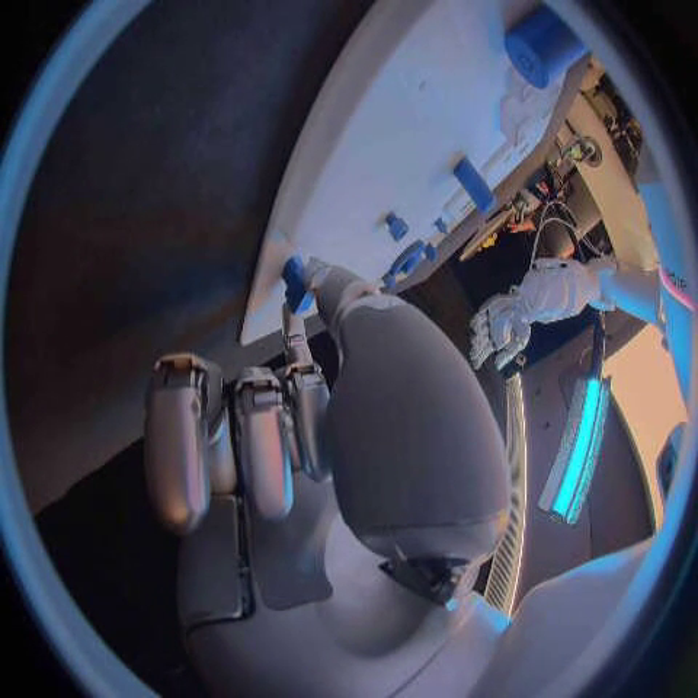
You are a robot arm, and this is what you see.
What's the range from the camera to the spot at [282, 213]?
84 mm
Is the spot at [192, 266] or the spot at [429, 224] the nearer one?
the spot at [192, 266]
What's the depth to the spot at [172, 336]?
100 mm
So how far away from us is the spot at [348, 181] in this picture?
77 mm
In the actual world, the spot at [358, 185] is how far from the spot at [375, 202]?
26 mm
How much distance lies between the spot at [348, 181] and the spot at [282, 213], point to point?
33 mm
